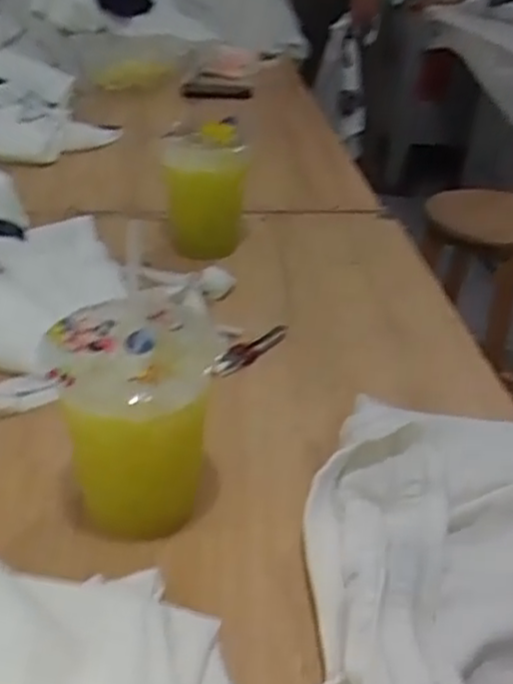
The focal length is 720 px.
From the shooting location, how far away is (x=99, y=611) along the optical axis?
0.396 meters

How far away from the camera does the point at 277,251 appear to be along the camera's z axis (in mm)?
900

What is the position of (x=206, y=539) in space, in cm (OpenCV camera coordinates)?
(-3.6, 14.2, 51.1)

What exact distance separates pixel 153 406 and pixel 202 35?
4.745ft

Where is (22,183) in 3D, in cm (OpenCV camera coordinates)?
(-37.2, -25.2, 113.7)

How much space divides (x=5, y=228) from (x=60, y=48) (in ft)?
3.053

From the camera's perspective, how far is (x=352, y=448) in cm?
51.9

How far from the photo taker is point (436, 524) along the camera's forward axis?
50.4cm

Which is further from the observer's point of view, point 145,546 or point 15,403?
point 15,403

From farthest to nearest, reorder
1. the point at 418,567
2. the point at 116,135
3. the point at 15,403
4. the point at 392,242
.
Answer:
the point at 116,135 → the point at 392,242 → the point at 15,403 → the point at 418,567

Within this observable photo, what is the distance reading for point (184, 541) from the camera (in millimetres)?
507

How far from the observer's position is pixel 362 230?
0.958 metres

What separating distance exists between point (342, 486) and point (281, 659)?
0.448 feet

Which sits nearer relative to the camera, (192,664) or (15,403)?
(192,664)

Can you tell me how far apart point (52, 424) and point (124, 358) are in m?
0.187

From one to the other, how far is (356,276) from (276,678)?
52.9 cm

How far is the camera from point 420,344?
0.791 metres

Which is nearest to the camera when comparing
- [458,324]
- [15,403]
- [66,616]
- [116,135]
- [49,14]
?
[66,616]

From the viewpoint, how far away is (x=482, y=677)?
1.362ft

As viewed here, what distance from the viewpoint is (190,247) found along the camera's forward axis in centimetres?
88.8

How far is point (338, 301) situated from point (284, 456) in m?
0.280

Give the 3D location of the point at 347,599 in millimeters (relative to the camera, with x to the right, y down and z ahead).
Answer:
(57, 159, 441)

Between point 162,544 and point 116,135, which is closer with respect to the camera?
point 162,544
